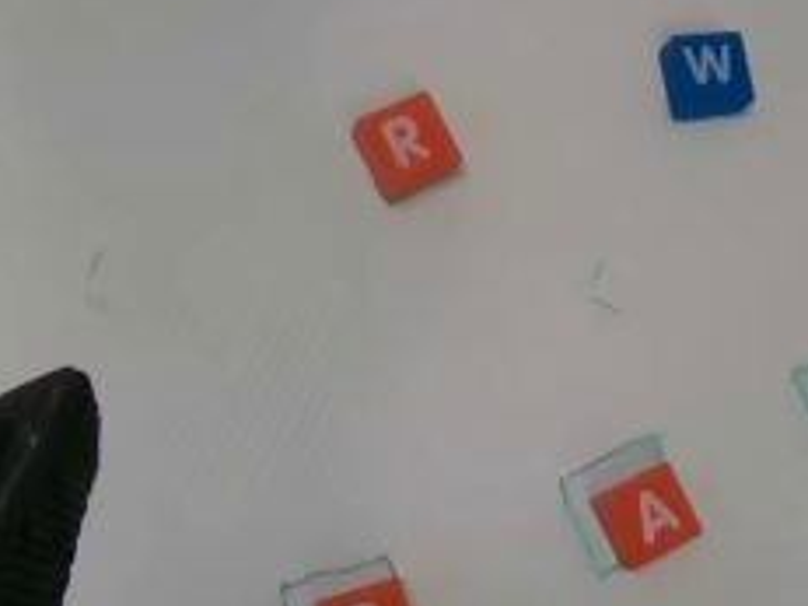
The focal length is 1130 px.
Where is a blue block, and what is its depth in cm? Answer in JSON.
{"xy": [704, 57], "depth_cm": 43.8}
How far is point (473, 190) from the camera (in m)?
0.427
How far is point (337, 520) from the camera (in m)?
0.399
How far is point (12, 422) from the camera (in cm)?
11.0
